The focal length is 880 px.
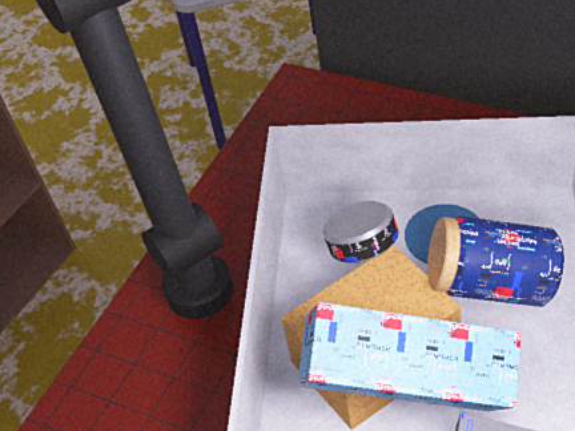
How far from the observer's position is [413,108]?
1307 millimetres

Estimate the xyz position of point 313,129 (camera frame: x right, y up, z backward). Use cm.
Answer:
(3.3, 10.9, -112.7)

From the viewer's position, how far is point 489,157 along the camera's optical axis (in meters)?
1.14

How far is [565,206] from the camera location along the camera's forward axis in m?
1.14

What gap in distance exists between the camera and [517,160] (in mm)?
1135

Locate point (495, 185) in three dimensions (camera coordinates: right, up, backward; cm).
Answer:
(28.0, 4.1, -117.2)

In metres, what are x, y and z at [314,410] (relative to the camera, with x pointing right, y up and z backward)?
(0.031, -0.220, -0.983)

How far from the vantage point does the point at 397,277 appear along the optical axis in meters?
0.98

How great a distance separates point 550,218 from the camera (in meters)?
1.13

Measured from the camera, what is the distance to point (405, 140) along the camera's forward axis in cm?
112.6

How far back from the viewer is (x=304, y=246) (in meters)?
1.15

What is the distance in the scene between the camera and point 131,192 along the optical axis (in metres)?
2.33
